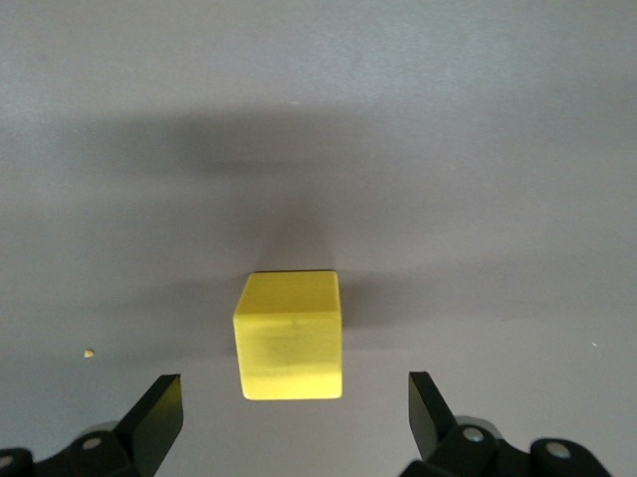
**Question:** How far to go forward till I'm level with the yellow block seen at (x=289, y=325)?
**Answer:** about 1.2 centimeters

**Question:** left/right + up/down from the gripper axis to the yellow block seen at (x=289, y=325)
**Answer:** 0.3 centimeters left; 2.0 centimeters up

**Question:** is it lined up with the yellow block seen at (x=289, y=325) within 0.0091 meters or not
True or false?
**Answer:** false

